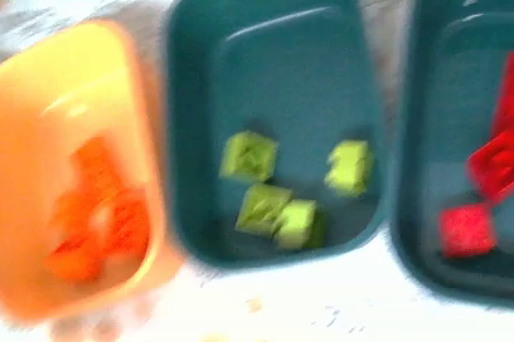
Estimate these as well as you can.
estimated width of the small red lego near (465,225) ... 35mm
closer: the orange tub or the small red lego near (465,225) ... the small red lego
